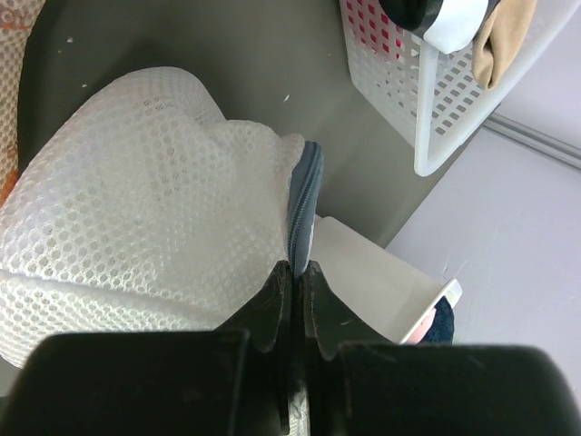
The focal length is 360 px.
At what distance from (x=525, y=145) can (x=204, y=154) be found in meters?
0.800

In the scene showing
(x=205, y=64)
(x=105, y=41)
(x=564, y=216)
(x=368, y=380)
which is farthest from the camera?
(x=564, y=216)

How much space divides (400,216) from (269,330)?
648mm

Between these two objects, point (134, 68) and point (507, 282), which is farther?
point (507, 282)

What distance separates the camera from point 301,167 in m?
0.149

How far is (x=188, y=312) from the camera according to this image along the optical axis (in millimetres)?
160

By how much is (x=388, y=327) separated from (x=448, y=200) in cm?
54.4

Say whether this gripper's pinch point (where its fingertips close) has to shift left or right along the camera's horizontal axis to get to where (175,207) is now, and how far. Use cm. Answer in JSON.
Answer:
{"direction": "left", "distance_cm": 5.6}

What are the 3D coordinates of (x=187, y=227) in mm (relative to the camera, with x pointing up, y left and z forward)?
(-4, 50, 165)

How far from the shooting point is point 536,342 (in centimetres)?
64.3

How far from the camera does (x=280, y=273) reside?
12.0cm

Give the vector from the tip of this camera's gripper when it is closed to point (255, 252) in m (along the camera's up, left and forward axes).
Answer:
(0.003, 0.020, 0.019)

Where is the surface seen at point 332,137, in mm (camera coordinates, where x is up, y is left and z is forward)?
(83, -38, 363)

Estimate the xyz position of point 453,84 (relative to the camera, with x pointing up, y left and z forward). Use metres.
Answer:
(0.122, -0.145, 0.322)

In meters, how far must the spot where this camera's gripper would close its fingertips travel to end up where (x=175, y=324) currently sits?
0.061

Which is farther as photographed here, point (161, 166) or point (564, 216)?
point (564, 216)

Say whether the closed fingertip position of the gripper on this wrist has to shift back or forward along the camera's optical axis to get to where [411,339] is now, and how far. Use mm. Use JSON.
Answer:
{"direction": "back", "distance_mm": 116}

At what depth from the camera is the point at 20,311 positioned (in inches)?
5.38

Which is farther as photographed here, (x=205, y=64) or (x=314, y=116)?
(x=314, y=116)

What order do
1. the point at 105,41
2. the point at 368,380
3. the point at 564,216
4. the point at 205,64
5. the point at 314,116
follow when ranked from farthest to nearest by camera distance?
the point at 564,216 → the point at 314,116 → the point at 205,64 → the point at 105,41 → the point at 368,380

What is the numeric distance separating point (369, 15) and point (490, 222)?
637 mm

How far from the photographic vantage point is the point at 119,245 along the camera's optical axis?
5.92 inches

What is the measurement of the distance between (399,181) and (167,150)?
468 mm

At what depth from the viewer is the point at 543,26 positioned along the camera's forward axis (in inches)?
13.02

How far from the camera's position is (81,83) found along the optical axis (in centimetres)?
17.3

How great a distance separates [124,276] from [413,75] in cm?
19.3

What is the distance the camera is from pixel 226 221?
0.170m
